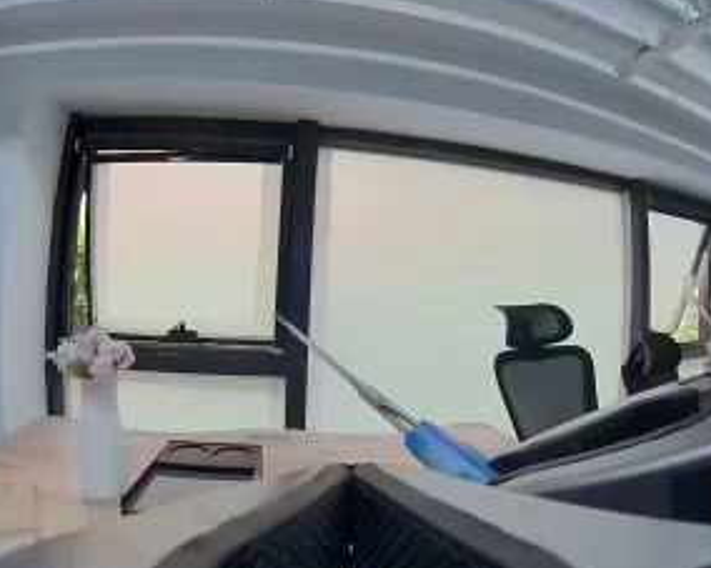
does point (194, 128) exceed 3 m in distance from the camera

No

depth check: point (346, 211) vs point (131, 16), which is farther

Point (346, 211)

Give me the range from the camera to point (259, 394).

1.37 m

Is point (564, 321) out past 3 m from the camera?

No

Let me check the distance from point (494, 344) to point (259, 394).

1.01 m

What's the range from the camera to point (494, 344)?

1.60 m

